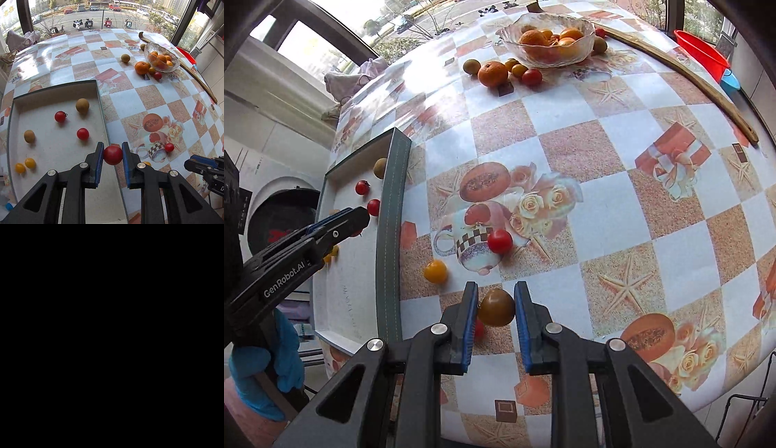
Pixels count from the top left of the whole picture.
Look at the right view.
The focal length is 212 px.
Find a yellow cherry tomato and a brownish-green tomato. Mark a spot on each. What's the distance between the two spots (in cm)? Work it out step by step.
Yellow cherry tomato: at (435, 272), depth ~ 18.3 cm
Brownish-green tomato: at (497, 308), depth ~ 10.6 cm
Gap across the image ~ 5.4 cm
Depth gap = 18.3 - 10.6 = 7.7 cm
Straight-line distance = sqrt(gap across the image**2 + depth gap**2) = sqrt(5.4**2 + 7.7**2) = 9.4 cm
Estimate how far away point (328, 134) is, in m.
0.786
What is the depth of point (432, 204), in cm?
21.9
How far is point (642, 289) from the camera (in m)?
0.132
